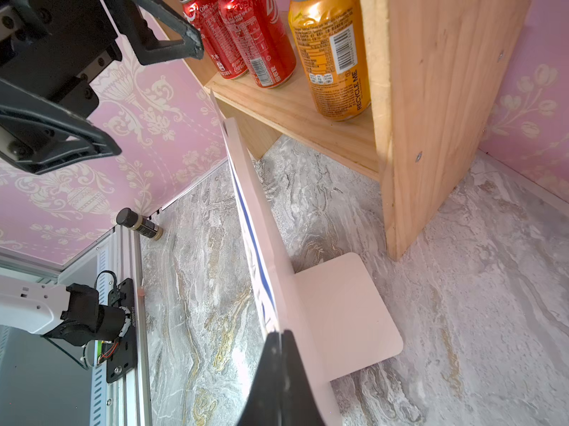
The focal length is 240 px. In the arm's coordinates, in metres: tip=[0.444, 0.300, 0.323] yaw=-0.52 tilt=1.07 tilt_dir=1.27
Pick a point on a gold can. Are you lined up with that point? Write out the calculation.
Gold can: at (324, 22)
Where the gripper would land if lowered vertically: (355, 365)
Error right in the picture: about 0.040 m (measured in the arm's xy plane; from this camera angle, the point appears left of the landing spot)
Error up in the picture: about 0.202 m
Picture right, in the arm's axes = (cos(yaw), sin(yaw)) = (cos(-0.52), sin(-0.52)) = (0.868, -0.497)
Picture up, in the arm's axes = (-sin(yaw), cos(yaw)) = (0.497, 0.868)
Move = error right * picture right + error up * picture up = 0.040 * (0.868, -0.497) + 0.202 * (0.497, 0.868) = (0.135, 0.155) m
New position = tip + move = (0.444, 0.300) + (0.135, 0.155) = (0.579, 0.455) m
Length of the move = sqrt(0.135^2 + 0.155^2) = 0.206 m
Lined up (within 0.02 m)? 0.206 >= 0.02, so no
